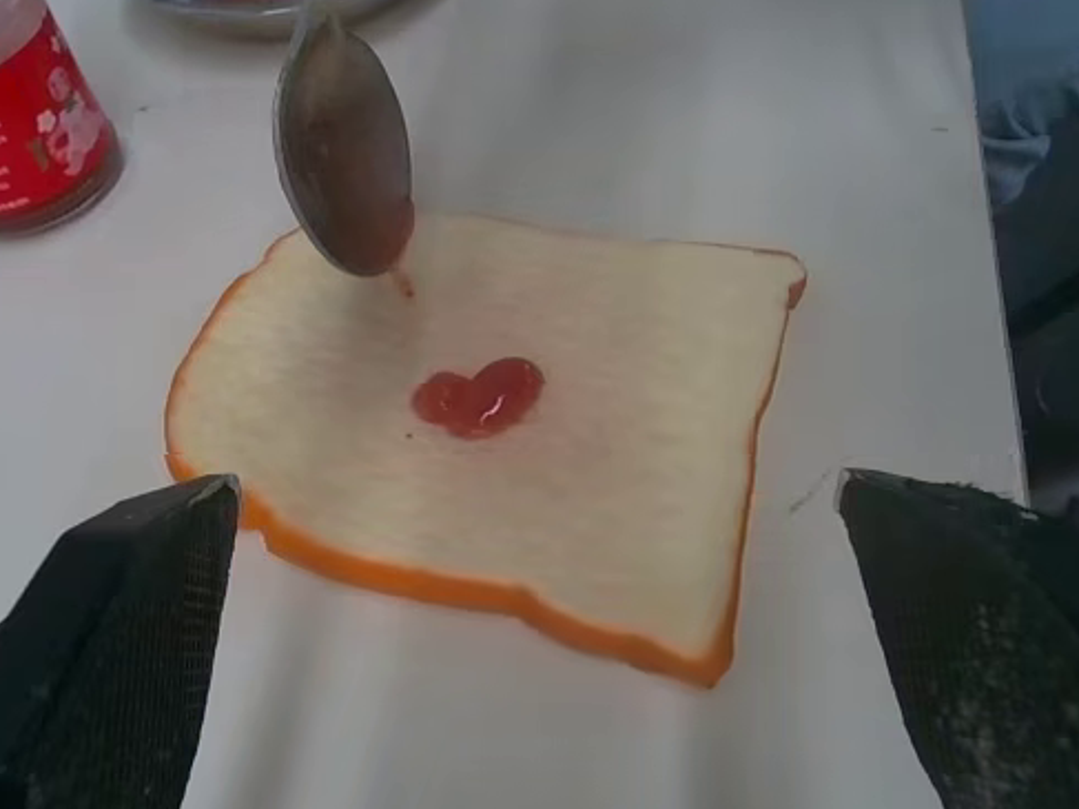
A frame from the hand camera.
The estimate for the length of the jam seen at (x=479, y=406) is 28 mm.
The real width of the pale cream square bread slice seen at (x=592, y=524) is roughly 131 mm.
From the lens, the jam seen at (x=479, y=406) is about 194 mm away.
